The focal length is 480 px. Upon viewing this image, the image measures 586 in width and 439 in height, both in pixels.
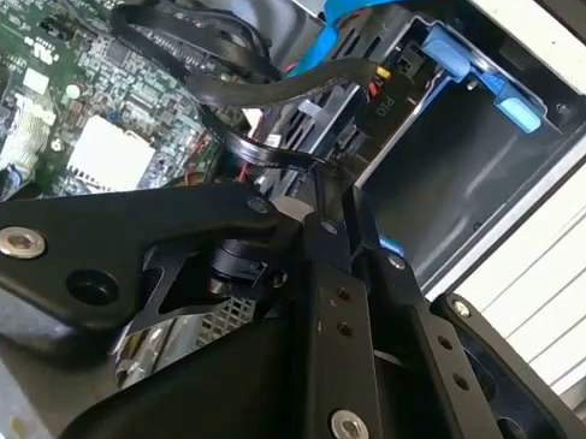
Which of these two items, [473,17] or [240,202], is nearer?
[240,202]

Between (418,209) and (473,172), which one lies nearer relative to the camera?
(473,172)

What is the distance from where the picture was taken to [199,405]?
6.8 cm

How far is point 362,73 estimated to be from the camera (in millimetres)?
154

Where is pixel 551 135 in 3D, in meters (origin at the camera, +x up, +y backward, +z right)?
(0.030, -0.166, 0.093)

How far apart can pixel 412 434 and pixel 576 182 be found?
12.63 inches

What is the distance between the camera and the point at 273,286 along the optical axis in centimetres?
11.3

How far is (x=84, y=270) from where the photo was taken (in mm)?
74

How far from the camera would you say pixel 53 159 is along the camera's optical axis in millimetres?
329

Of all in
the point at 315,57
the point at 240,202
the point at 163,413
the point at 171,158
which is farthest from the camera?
the point at 171,158

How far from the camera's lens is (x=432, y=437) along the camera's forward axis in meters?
0.075

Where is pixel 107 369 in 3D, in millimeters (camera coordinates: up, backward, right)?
(-23, -73, -28)

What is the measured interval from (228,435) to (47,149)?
1.026ft

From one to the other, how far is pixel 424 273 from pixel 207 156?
6.96 inches

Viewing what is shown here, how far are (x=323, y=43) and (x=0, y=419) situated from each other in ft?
0.570

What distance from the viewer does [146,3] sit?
0.928 ft

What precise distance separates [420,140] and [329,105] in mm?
96

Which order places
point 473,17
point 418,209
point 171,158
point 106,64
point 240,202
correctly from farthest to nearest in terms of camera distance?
point 171,158 → point 106,64 → point 418,209 → point 473,17 → point 240,202

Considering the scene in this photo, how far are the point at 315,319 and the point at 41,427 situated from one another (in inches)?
1.70

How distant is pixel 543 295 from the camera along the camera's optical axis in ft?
1.257

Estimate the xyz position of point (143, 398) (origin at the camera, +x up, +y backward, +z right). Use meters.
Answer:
(-0.024, -0.065, -0.020)

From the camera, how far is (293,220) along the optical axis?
0.403 ft

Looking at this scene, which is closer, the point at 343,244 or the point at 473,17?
the point at 343,244
